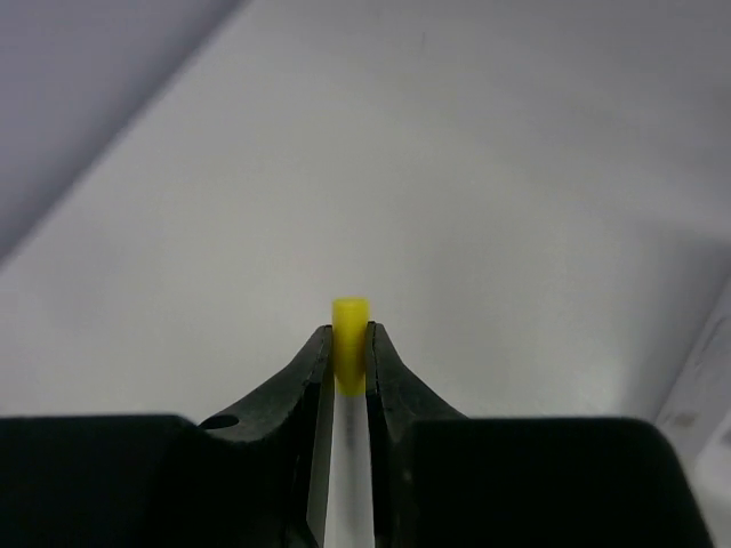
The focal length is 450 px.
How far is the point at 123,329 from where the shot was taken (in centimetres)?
33.1

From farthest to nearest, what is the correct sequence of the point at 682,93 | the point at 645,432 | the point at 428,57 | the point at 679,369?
the point at 428,57
the point at 682,93
the point at 679,369
the point at 645,432

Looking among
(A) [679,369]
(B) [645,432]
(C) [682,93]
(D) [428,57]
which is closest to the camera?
(B) [645,432]

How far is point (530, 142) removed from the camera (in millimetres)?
304

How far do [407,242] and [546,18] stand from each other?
0.667 feet

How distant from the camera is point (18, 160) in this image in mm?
371

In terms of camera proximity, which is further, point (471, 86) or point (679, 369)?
point (471, 86)

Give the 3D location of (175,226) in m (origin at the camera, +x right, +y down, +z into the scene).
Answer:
(-0.150, -0.039, 0.350)

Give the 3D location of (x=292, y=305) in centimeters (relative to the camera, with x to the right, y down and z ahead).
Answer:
(-5.0, 1.9, 30.5)

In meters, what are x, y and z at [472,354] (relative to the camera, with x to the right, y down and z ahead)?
(0.062, 0.046, 0.268)

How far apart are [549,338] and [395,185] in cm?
14.3

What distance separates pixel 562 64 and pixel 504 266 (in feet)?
0.518

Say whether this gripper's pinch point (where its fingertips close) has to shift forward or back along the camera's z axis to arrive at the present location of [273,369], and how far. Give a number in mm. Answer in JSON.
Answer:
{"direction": "forward", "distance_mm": 144}

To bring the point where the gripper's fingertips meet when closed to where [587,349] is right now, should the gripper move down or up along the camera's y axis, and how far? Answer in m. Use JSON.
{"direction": "down", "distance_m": 0.022}

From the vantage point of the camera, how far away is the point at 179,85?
0.401 metres

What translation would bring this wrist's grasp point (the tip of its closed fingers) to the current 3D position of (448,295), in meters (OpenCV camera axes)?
(0.056, -0.008, 0.134)

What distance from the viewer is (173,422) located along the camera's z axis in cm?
3.6

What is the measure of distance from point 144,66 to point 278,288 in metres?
0.262

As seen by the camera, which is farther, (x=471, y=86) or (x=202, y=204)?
(x=202, y=204)

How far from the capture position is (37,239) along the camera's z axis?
381mm

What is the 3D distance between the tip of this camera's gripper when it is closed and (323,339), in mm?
22

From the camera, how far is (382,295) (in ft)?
0.961

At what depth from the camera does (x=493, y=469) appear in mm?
31

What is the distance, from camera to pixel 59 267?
1.195 feet

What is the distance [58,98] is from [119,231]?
0.123 m

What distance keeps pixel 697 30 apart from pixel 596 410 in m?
0.265

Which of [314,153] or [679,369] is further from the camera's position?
[314,153]
